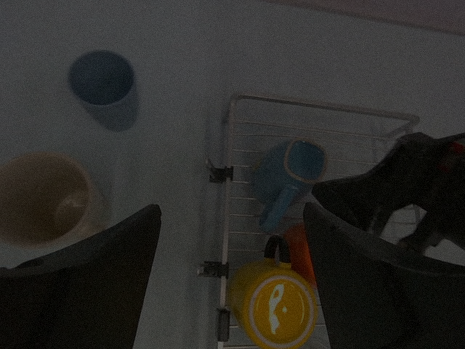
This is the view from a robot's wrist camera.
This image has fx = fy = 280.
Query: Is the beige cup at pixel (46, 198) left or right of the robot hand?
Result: Left.
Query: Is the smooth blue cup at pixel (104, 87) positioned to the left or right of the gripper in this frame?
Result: Left.
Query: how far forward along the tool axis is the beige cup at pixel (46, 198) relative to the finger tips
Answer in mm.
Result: Roughly 114 mm.
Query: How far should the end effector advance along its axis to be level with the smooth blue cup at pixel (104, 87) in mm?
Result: Roughly 261 mm.
